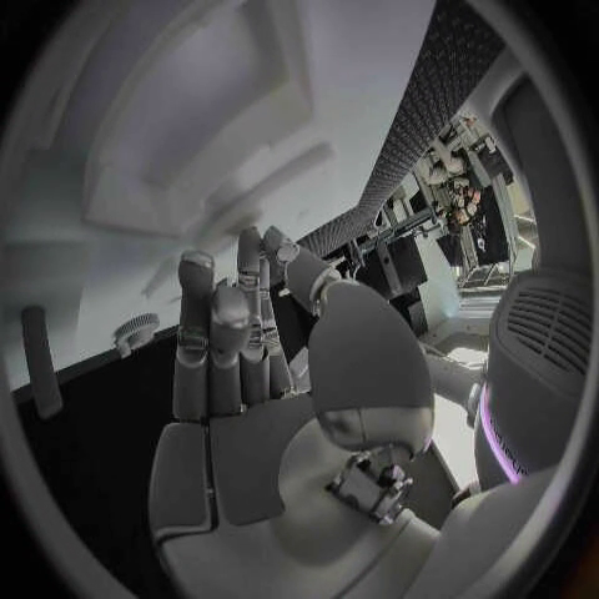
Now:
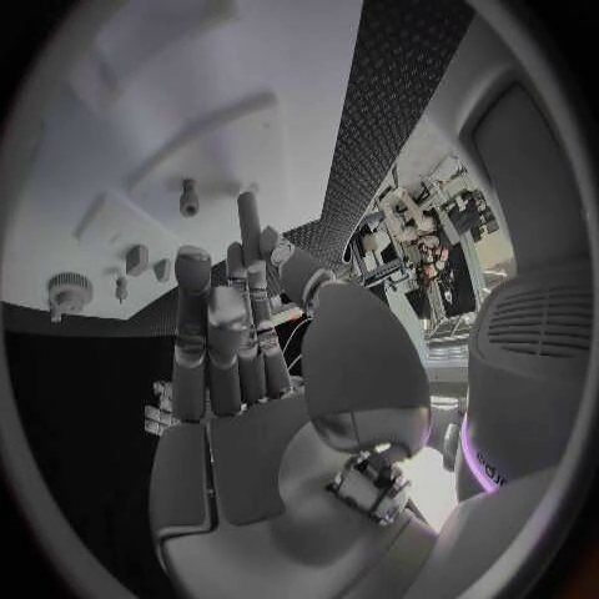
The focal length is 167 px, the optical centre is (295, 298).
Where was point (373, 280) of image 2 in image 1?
[403, 230]
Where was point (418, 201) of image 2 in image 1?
[445, 140]
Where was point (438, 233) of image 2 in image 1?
[468, 175]
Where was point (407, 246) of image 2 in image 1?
[436, 189]
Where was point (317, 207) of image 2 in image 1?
[356, 198]
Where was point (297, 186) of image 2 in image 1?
[340, 195]
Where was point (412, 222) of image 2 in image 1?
[440, 164]
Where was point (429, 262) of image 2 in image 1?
[460, 207]
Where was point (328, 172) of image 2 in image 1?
[368, 177]
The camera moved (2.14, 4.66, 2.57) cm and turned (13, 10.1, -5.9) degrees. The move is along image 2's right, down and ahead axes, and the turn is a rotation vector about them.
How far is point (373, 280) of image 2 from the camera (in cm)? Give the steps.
In image 1: (403, 230)
Lens distortion: too large to triangulate
Depth ≈ 117.2 cm
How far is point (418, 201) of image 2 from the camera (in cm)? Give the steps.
In image 1: (445, 140)
Lens distortion: too large to triangulate
Depth ≈ 194.0 cm
